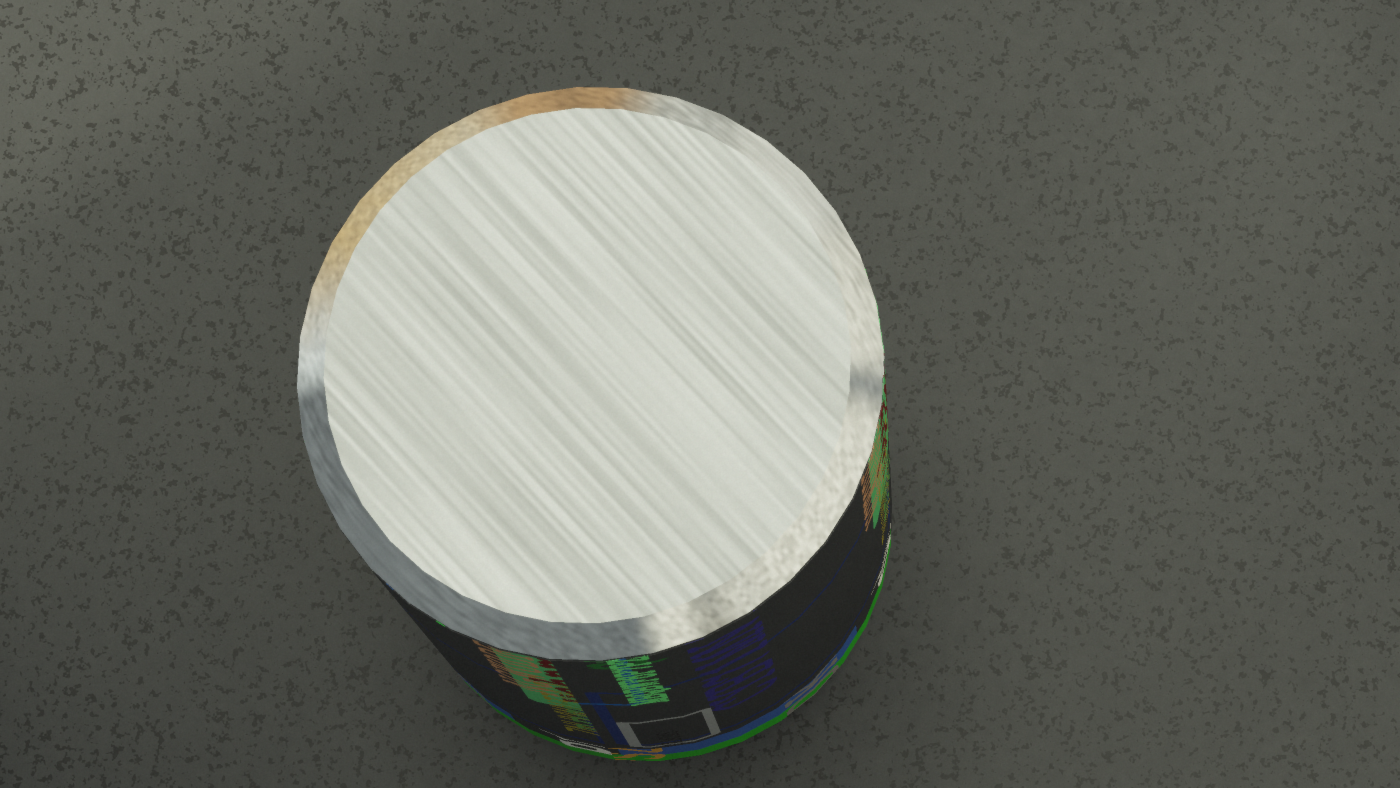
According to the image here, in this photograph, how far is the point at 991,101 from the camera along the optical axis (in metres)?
0.59

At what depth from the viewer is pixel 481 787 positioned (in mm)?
573

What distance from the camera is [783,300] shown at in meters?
0.47

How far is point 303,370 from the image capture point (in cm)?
47.8

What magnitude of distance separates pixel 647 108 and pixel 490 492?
0.05m

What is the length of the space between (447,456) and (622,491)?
2.2 cm

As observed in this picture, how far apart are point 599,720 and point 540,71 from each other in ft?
0.40

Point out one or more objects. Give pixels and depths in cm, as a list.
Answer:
- can [607,417]: 47.1 cm

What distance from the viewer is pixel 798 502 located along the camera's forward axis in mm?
467

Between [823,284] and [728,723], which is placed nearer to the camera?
[823,284]

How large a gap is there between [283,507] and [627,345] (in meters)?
0.13

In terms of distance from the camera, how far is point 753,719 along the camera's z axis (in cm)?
55.2

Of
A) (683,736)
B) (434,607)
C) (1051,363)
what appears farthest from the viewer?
(1051,363)

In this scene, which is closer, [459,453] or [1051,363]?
[459,453]

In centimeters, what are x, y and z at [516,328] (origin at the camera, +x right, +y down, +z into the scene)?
(-2.3, -0.8, 47.4)

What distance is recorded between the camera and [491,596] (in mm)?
467

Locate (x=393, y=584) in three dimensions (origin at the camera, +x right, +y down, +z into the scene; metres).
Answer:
(-0.038, 0.024, 0.472)

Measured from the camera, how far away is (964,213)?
0.59 meters
